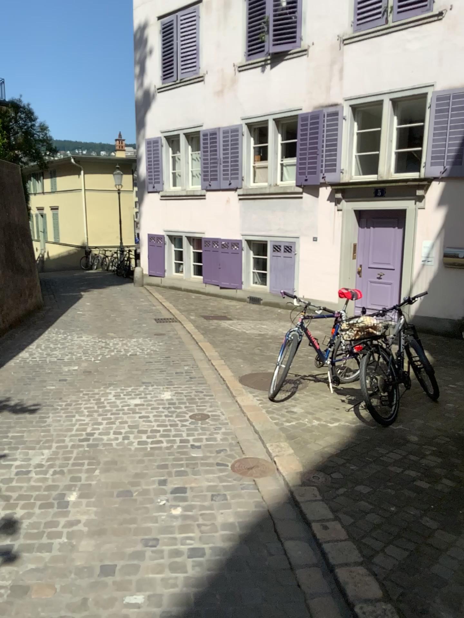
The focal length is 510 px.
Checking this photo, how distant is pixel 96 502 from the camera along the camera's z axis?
2.89m

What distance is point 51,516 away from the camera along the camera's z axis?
8.97 feet

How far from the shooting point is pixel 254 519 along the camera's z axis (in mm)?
2779

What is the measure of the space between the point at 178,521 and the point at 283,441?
4.15 ft

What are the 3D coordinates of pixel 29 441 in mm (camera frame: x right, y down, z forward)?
(-1495, 988, 3750)

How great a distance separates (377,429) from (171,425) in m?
1.64

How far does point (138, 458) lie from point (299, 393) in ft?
6.48

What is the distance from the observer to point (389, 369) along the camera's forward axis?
4.47 m

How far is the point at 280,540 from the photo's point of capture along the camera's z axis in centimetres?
259

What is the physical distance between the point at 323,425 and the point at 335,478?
3.08 ft

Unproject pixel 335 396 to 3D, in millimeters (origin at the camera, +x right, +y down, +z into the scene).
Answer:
(989, 853, 4914)

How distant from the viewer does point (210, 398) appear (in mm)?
4789

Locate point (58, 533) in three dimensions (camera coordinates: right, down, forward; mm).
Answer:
(-883, 1143, 2582)

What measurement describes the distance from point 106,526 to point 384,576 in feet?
4.55

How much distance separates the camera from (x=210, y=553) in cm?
247

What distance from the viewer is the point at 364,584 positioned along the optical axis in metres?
2.22

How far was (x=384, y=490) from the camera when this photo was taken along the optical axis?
10.1 ft
